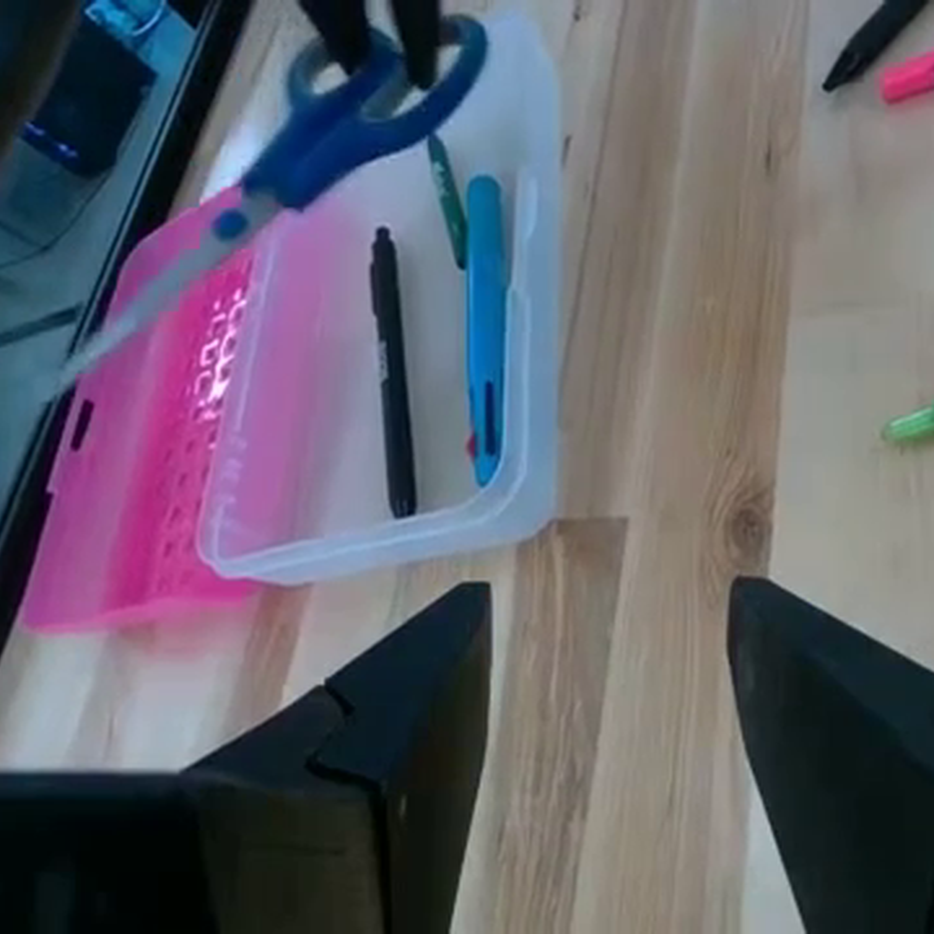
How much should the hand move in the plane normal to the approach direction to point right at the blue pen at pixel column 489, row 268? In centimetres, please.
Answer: left: 2.9 cm and up: 2.2 cm
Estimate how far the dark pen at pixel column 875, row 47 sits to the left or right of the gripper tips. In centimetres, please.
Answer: right: 9.2 cm
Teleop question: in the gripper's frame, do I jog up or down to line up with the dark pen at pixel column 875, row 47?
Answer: up
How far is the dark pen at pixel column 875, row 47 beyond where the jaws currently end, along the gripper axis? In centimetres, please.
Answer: 18.8 cm
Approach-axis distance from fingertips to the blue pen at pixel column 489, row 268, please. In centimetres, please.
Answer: 21.6 cm
